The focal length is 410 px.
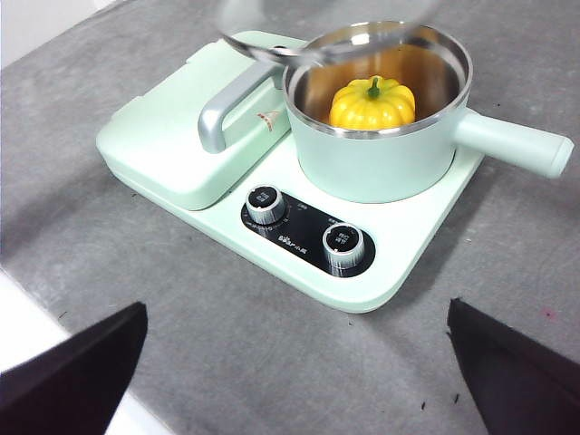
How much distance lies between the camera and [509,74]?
53.0 cm

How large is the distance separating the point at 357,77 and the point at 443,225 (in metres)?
0.171

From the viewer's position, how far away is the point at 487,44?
0.575m

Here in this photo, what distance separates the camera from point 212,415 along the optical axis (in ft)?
1.091

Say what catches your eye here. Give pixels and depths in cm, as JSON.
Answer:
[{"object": "grey table", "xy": [226, 344], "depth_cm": 36.7}, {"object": "pumpkin", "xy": [373, 102], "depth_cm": 37.5}]

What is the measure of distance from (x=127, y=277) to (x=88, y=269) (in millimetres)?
51

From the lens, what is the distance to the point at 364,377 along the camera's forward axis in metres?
0.331

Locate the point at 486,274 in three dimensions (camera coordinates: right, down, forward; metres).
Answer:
(0.170, 0.052, 0.370)

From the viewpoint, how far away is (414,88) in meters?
0.392

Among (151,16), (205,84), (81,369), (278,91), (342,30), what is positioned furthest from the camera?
(151,16)

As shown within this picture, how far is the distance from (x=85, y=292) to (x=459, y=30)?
60.9cm

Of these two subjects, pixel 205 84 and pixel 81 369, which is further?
pixel 205 84

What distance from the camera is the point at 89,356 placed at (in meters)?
0.094

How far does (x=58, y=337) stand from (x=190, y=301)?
0.435 ft

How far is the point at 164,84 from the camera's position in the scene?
0.484 m

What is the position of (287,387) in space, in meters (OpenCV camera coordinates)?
(-0.008, 0.141, 0.336)

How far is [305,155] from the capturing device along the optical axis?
370 millimetres

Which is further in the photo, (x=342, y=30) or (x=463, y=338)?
(x=342, y=30)
